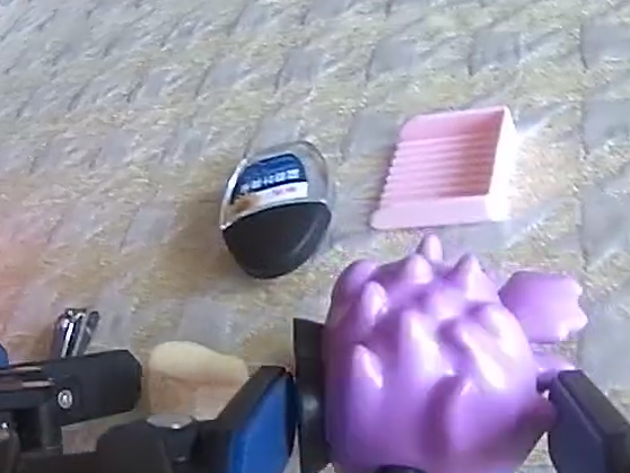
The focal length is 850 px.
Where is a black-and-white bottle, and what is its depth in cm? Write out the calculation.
Location: (276, 204)
Opposite edges: (219, 225), (333, 197)
Span in the image = √((333 − 219)² + (225 − 197)²) = 117 px
True span ≈ 3.8 cm
Depth = focal length × true span / span in the image = 850 × 3.8 / 117 = 27.6 cm
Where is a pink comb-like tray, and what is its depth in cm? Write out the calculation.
Location: (448, 167)
Opposite edges: (386, 174), (515, 162)
Span in the image = √((515 − 386)² + (174 − 162)²) = 130 px
True span ≈ 4.3 cm
Depth = focal length × true span / span in the image = 850 × 4.3 / 130 = 28.1 cm
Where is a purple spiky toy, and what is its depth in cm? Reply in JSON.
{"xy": [431, 379], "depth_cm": 12.7}
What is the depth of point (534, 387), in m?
0.130
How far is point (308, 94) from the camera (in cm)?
33.2
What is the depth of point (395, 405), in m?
0.126
